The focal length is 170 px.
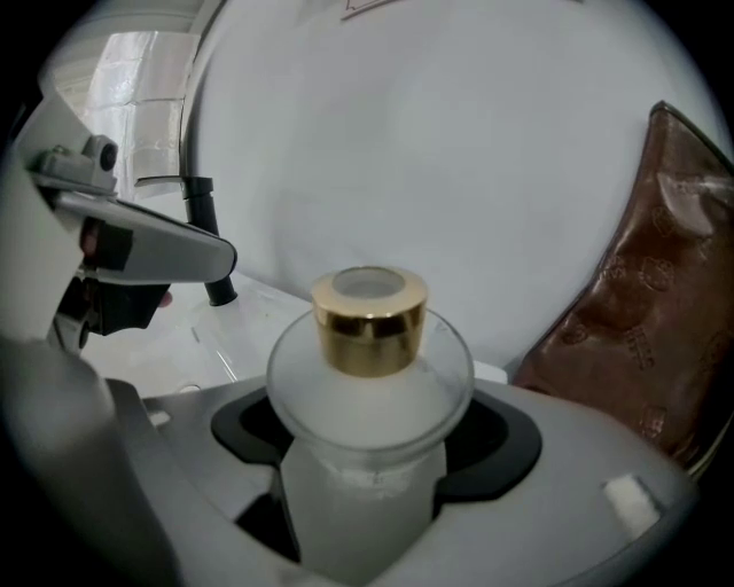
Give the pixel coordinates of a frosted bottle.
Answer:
[371,377]

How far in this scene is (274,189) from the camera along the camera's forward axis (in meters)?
0.19

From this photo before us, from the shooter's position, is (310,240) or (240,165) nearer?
(310,240)

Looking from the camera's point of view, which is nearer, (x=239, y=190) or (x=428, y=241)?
(x=428, y=241)

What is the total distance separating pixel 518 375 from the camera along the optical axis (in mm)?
98

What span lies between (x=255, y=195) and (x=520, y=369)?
0.38 meters

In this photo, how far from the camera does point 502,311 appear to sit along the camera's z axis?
0.11 metres

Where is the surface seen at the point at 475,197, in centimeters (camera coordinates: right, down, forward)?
(7.1, -6.3, 9.7)

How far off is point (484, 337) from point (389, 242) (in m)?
0.11

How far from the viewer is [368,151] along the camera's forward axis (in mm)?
121

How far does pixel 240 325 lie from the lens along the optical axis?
17.5cm

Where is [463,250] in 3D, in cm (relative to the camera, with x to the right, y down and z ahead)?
(6.8, -2.9, 11.4)

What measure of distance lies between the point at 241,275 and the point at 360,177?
31.3 centimetres

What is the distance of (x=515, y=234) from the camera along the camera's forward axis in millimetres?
91

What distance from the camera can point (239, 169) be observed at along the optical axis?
22.5cm

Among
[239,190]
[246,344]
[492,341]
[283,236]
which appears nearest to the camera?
[492,341]

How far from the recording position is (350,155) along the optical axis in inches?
5.10

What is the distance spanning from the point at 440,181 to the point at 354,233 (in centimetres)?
8.5
